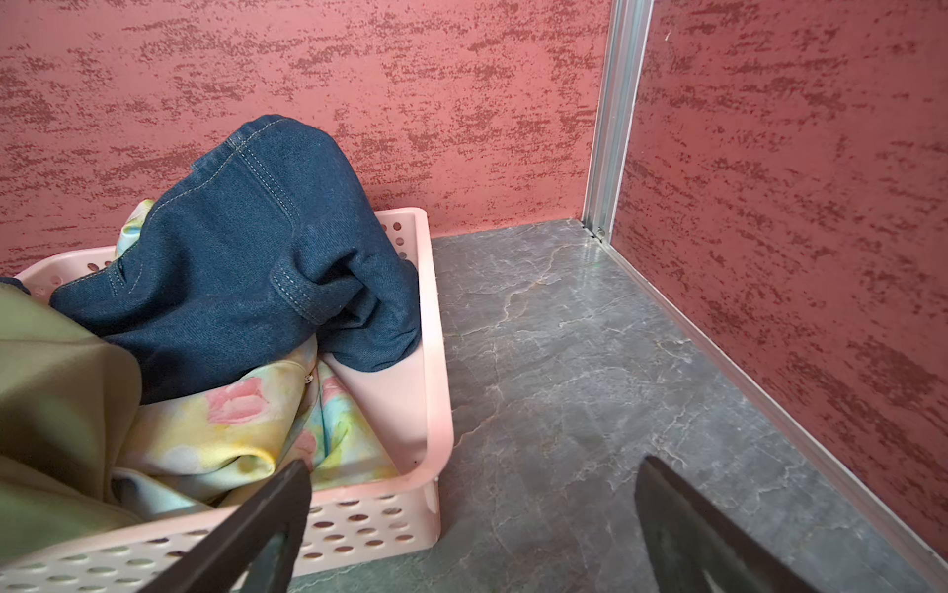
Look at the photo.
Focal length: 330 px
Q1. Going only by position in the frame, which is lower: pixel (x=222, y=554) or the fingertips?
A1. Pixel (x=222, y=554)

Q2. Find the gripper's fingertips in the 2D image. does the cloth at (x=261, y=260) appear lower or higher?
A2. Higher

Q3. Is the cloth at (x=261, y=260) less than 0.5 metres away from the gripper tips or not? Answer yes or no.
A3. Yes

